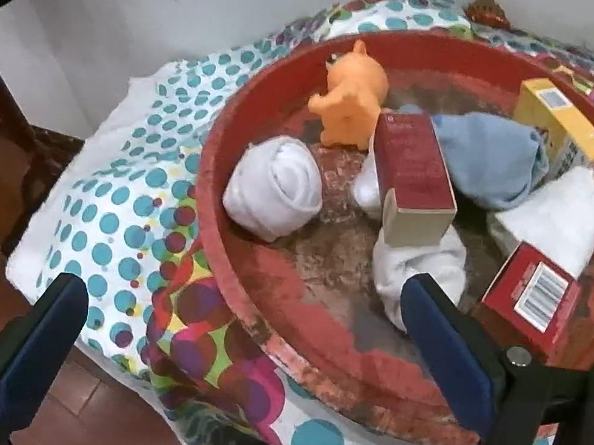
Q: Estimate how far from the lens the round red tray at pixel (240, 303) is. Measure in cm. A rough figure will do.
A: 15 cm
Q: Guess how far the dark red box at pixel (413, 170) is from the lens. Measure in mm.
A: 155 mm
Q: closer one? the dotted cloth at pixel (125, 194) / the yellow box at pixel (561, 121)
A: The yellow box
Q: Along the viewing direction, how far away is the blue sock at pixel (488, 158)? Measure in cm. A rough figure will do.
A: 18 cm
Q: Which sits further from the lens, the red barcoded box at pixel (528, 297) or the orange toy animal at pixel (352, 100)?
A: The orange toy animal
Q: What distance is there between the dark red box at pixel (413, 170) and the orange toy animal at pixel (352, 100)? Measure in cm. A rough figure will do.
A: 9 cm
